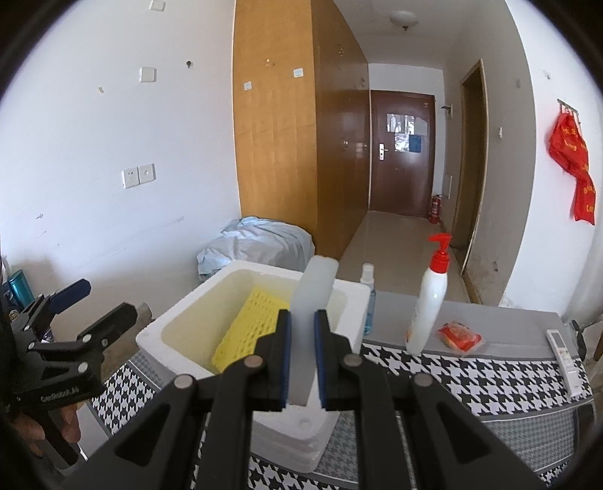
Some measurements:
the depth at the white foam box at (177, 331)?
~19.5 centimetres

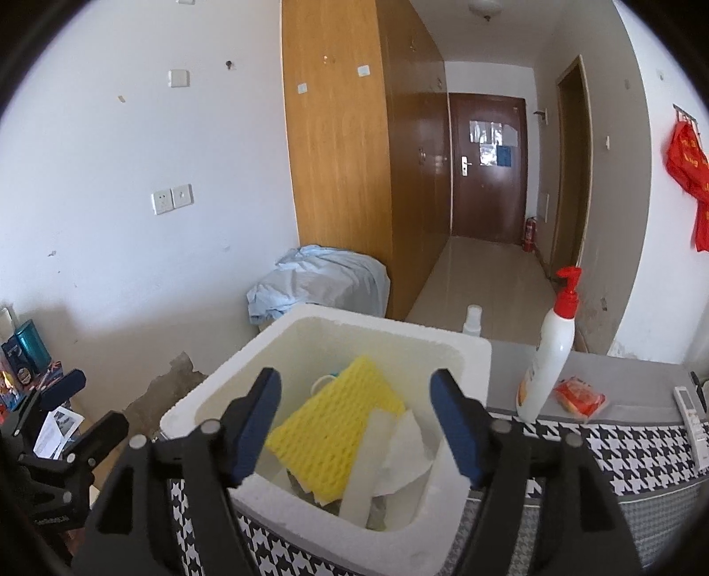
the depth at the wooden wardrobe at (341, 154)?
~122.8 centimetres

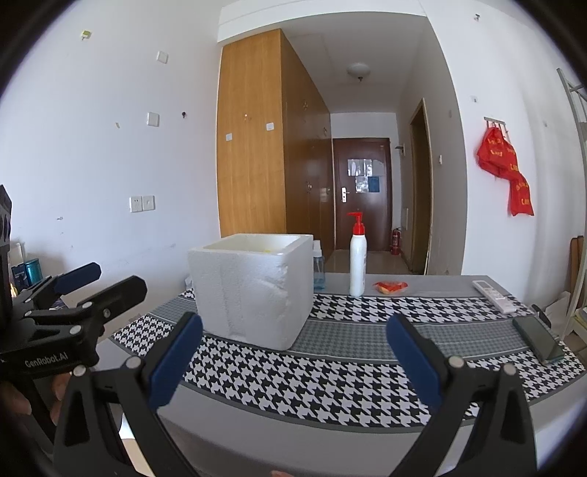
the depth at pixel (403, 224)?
~334.9 centimetres

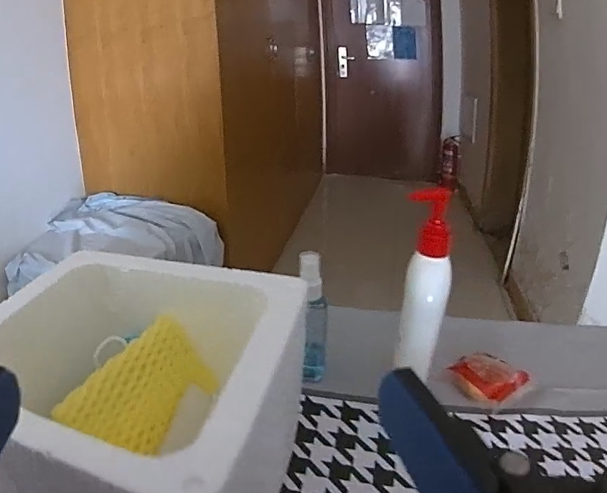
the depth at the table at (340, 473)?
~31.9 centimetres

